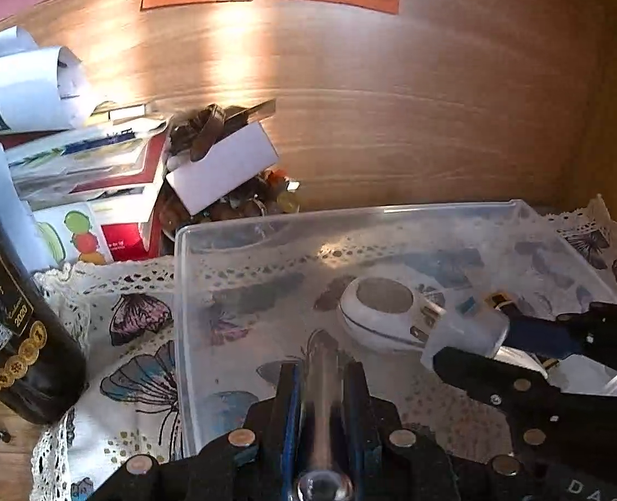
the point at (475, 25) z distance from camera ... 24.6 cm
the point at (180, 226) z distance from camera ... 22.2 cm
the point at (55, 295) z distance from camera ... 16.5 cm
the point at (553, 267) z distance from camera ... 28.5 cm
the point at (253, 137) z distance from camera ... 21.3 cm
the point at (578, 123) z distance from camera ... 33.7 cm
